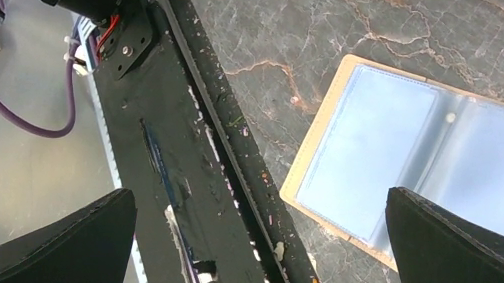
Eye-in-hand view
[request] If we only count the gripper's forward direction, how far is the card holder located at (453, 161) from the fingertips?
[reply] 0.054 m.
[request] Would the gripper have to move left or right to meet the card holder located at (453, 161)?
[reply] Right.
